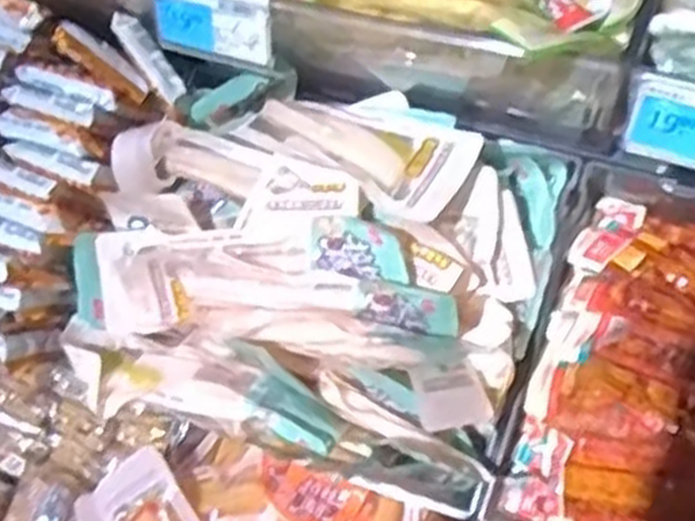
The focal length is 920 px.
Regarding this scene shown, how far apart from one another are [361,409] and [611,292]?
0.178 metres

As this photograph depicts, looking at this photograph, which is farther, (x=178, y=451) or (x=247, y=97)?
(x=178, y=451)

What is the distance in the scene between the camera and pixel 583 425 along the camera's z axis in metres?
0.594

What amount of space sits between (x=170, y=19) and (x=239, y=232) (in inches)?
5.94

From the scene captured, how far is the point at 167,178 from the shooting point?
678 mm

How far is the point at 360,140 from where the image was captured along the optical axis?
631 mm

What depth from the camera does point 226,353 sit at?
0.655m

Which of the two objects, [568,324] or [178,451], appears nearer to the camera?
[568,324]

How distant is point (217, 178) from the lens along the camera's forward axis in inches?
25.97

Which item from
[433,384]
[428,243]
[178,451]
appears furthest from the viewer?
[178,451]

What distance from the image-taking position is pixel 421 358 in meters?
0.557

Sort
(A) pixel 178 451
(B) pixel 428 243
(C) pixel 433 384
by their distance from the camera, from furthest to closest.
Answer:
1. (A) pixel 178 451
2. (B) pixel 428 243
3. (C) pixel 433 384

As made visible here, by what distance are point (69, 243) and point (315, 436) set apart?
0.229 meters

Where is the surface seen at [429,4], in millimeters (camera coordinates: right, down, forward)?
(43, -135, 489)

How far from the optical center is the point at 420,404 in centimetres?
53.3

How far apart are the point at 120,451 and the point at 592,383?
1.481 ft

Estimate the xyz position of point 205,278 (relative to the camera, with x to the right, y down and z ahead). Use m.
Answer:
(-0.097, 0.013, 0.628)

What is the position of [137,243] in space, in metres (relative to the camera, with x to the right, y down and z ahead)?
(-0.152, -0.012, 0.664)

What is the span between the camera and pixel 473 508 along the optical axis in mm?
602

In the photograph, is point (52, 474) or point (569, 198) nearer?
point (569, 198)

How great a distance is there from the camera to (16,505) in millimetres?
839

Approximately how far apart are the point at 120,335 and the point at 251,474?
22.9 cm

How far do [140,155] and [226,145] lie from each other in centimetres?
6.4
